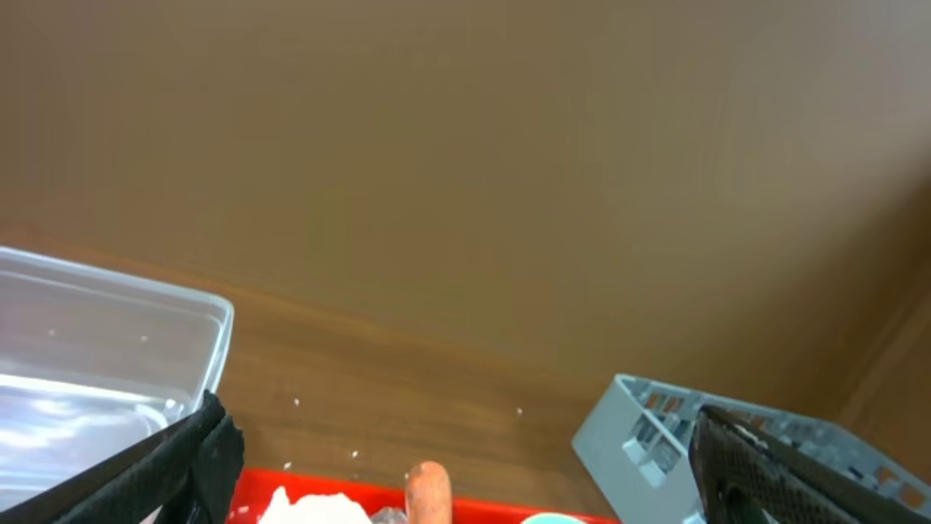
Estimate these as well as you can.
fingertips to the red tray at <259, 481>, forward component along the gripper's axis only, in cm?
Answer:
16.0
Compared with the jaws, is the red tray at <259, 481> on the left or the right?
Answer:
left
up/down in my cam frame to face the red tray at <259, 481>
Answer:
down
